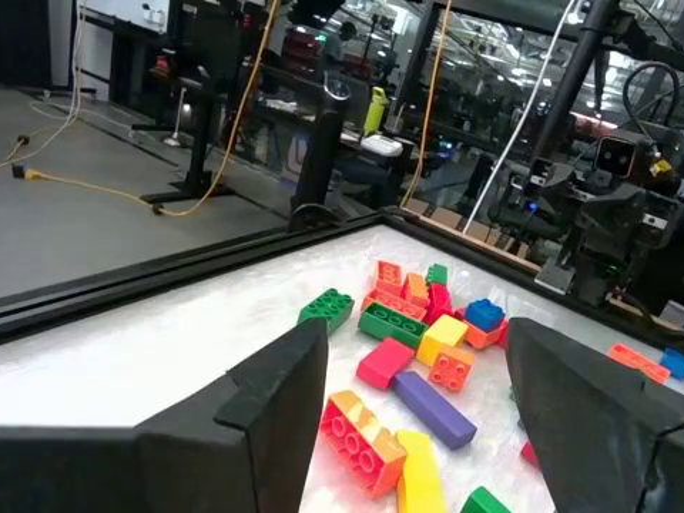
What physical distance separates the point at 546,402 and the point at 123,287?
15.41 inches

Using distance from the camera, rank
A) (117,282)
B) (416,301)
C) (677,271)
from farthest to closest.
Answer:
(677,271)
(416,301)
(117,282)

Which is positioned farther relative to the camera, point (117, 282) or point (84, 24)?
point (84, 24)

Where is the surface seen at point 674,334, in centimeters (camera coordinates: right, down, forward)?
(49.1, 11.5, 65.0)

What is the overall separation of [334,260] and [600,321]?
15.80 inches

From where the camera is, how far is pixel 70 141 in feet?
11.157

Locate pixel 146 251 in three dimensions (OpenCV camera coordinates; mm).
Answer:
(-938, -23, 2258)

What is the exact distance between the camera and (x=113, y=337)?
14.23 inches

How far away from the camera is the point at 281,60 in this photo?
2.138 m

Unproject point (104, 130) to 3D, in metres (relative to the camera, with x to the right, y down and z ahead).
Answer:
(-1.937, -1.031, 3.863)

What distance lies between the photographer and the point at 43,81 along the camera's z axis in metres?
4.064

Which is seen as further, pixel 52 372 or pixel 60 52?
pixel 60 52

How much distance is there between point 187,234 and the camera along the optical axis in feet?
8.230

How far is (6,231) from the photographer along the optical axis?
2.135 metres

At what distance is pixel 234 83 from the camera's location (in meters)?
2.273

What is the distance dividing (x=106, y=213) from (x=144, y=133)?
176.6cm

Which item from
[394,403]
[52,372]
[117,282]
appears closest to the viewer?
[52,372]

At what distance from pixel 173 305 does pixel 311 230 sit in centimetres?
27.1

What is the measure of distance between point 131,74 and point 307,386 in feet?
15.759

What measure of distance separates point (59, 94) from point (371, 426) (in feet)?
16.209

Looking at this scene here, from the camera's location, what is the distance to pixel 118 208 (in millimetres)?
2632

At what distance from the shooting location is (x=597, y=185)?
1.784 ft
